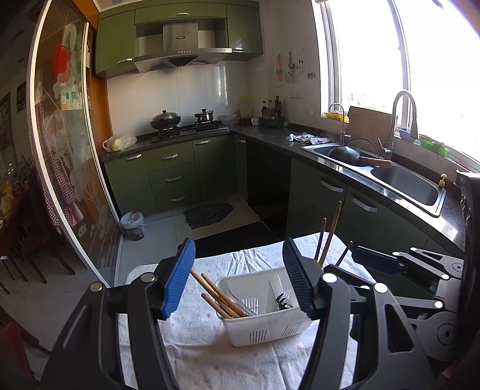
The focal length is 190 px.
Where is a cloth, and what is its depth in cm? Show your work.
Location: (202, 215)
Endpoints: (186, 220), (232, 207)
Span in pixels = √((232 − 186)² + (220 − 207)²) = 48 px
True span ≈ 49.9 cm
Depth = focal length × true span / span in pixels = 190 × 49.9 / 48 = 197.5 cm
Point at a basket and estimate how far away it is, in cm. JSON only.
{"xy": [270, 325], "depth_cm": 19.1}
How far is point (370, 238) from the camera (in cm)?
58.6
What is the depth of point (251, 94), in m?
2.044
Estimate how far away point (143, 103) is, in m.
1.687
